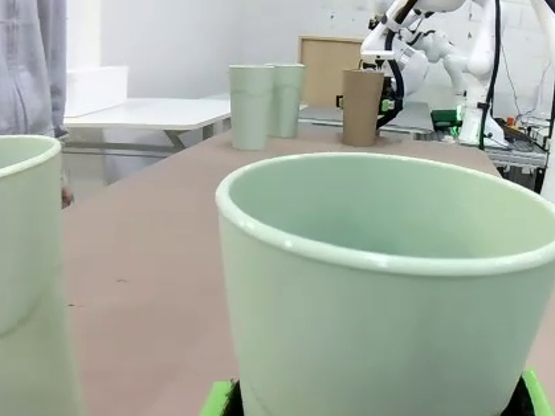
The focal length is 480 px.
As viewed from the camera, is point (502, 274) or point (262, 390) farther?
point (262, 390)

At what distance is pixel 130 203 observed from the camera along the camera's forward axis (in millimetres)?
617

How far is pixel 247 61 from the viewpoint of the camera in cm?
377.1

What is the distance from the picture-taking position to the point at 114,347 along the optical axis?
313 millimetres

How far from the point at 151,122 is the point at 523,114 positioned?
8.365ft

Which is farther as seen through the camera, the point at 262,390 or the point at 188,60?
the point at 188,60

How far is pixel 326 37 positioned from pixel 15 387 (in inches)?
95.31

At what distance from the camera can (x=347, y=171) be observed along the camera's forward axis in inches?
5.08

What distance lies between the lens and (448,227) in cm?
12.3

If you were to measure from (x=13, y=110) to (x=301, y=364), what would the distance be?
77.2 cm

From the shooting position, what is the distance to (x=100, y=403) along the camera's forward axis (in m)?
0.26

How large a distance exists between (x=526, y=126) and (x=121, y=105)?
6.557 ft

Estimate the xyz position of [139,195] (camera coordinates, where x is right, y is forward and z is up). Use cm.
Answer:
(-19.2, 65.0, 2.0)

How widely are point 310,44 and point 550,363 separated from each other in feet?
7.57

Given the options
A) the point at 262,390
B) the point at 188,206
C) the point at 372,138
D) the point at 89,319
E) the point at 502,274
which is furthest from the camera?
the point at 372,138

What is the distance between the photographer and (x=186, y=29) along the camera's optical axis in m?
2.77

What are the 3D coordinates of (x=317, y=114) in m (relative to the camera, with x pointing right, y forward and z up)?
(0.179, 2.200, 0.437)

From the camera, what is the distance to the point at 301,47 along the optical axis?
240.6 centimetres

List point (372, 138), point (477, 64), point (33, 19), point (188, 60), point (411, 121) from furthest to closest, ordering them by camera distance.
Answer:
point (188, 60) > point (411, 121) > point (477, 64) > point (372, 138) > point (33, 19)

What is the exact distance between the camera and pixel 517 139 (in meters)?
2.16

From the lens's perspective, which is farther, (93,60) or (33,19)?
(93,60)

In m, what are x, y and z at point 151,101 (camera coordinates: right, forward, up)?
(-0.489, 1.790, 0.415)

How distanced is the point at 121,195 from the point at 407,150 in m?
0.61
